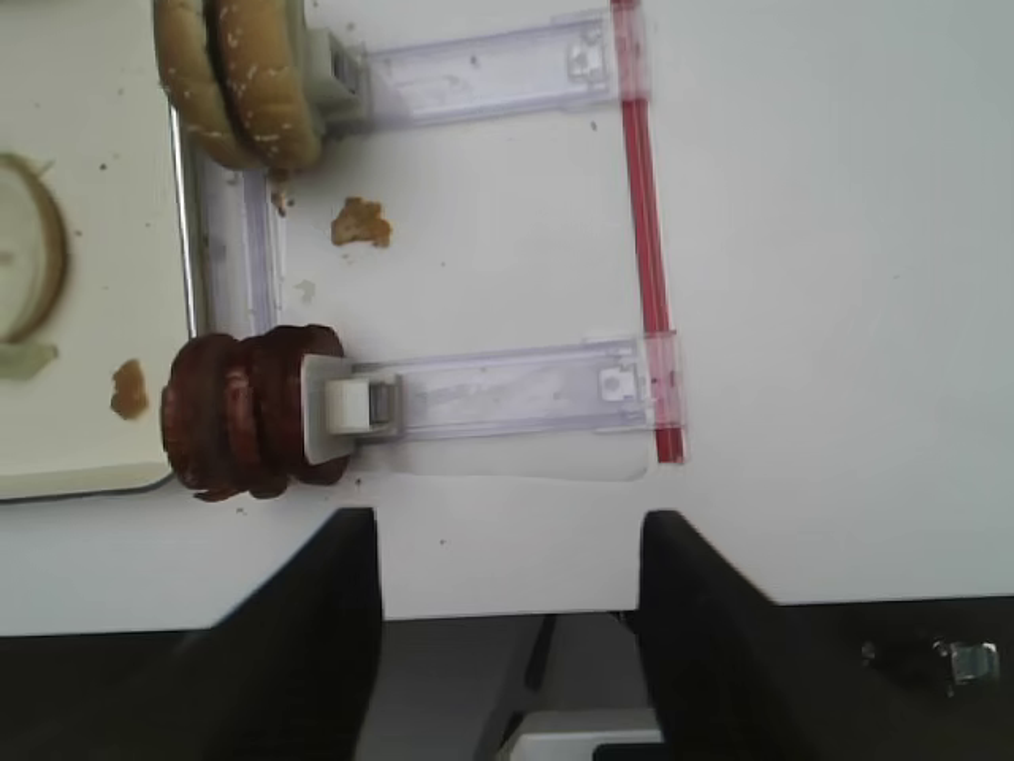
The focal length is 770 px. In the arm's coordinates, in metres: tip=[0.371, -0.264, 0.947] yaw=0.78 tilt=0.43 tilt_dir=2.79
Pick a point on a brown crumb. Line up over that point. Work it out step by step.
Brown crumb: at (357, 222)
Going straight down, the gripper lands at: (597, 423)
Offset right in the picture ≈ -0.102 m
Offset up in the picture ≈ 0.084 m
Picture right, in the arm's axes = (cos(yaw), sin(yaw)) = (cos(0.78), sin(0.78)) = (0.711, 0.703)
Picture up, in the arm's axes = (-sin(yaw), cos(yaw)) = (-0.703, 0.711)
Move = offset right * picture right + offset up * picture up = -0.102 * (0.711, 0.703) + 0.084 * (-0.703, 0.711) = (-0.132, -0.012) m
Target = tip + move = (0.371, -0.264) + (-0.132, -0.012) = (0.239, -0.276) m
Distance to move = sqrt((-0.132)^2 + (-0.012)^2) = 0.133 m
Lined up before the move (within 0.02 m)? 0.133 >= 0.02, so no
